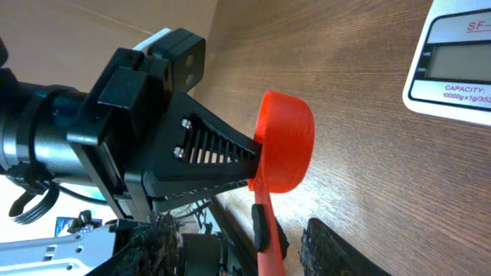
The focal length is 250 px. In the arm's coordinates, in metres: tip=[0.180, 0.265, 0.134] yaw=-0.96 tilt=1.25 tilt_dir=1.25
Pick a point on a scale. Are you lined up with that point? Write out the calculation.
Scale: pixel (447, 88)
Going straight down, the gripper lands at: (274, 230)
Offset right in the image ≈ 0.036 m
Offset up in the image ≈ 0.087 m
Image right, in the arm's axes = (cos(yaw), sin(yaw)) = (cos(-0.96), sin(-0.96)) = (0.574, -0.819)
Image up, in the arm's axes = (-sin(yaw), cos(yaw)) = (0.819, 0.574)
Move = offset right × image right + offset up × image up = 0.036 × (0.574, -0.819) + 0.087 × (0.819, 0.574) = (0.092, 0.020) m
New position = tip + move = (0.180, 0.265) + (0.092, 0.020) = (0.272, 0.285) m
Length of the move = √(0.092² + 0.020²) = 0.094 m
Lined up (within 0.02 m)? 0.094 ≥ 0.02, so no
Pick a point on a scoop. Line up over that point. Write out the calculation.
Scoop: pixel (284, 134)
Going straight down, the gripper lands at: (274, 230)
Offset right in the image ≈ -0.010 m (measured parallel to the ground, though from here the point appears right of the landing spot)
Offset up in the image ≈ 0.051 m
Image right, in the arm's axes = (cos(yaw), sin(yaw)) = (cos(-0.96), sin(-0.96)) = (0.574, -0.819)
Image up, in the arm's axes = (-sin(yaw), cos(yaw)) = (0.819, 0.574)
Move = offset right × image right + offset up × image up = -0.010 × (0.574, -0.819) + 0.051 × (0.819, 0.574) = (0.036, 0.037) m
New position = tip + move = (0.180, 0.265) + (0.036, 0.037) = (0.216, 0.302) m
Length of the move = √(0.036² + 0.037²) = 0.052 m
Lined up before the move (within 0.02 m)? 0.052 ≥ 0.02, so no
